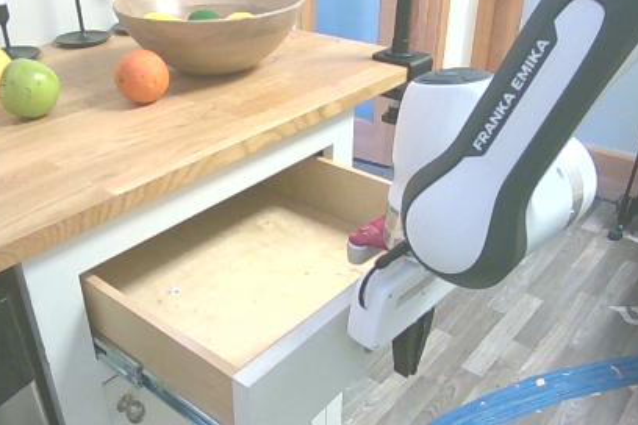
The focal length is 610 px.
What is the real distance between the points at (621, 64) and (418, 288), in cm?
30.6
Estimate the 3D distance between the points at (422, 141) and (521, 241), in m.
0.144
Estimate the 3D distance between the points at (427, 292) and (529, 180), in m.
0.246
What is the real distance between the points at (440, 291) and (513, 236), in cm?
23.8
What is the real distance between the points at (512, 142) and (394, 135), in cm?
16.7
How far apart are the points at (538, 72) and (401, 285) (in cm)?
25.0
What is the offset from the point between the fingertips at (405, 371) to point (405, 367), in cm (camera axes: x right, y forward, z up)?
-0.4, -1.8, 0.8
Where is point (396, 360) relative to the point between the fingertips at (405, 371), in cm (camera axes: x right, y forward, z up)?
-1.3, -1.2, 1.6
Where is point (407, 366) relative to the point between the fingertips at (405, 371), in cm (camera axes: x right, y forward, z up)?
-0.3, -2.1, 1.1
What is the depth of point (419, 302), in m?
0.614
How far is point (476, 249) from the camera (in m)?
0.427
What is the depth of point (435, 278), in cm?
62.6
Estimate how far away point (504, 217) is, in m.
0.414
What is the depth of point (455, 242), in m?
0.435
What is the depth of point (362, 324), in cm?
57.4
